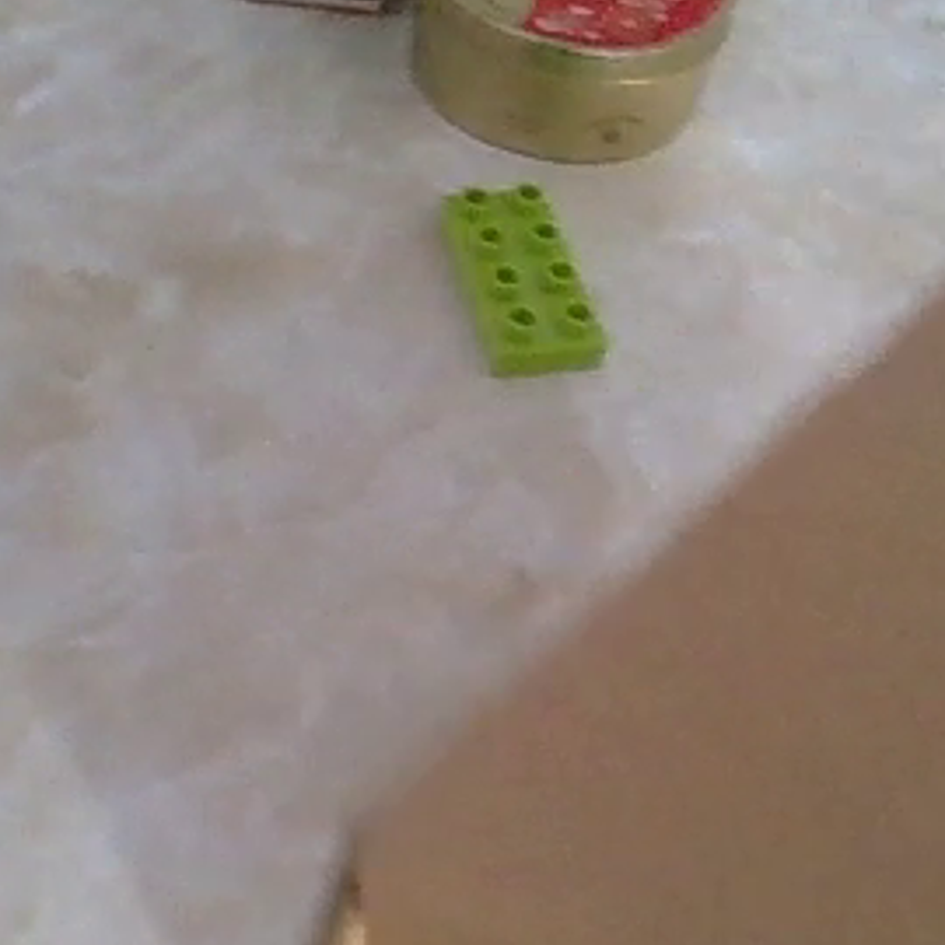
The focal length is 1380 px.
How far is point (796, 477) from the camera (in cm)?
8.4
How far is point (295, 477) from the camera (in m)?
0.351
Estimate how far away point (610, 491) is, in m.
0.357
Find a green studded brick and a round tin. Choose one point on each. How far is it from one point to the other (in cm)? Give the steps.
Green studded brick: at (523, 274), depth ≈ 38.2 cm
Round tin: at (572, 8), depth ≈ 40.6 cm
Offset in the image plane ≈ 8.7 cm
Depth offset = 40.6 - 38.2 = 2.4 cm
Total distance = √(offset in the image plane² + depth offset²) = √(8.7² + 2.4²) = 9.0 cm
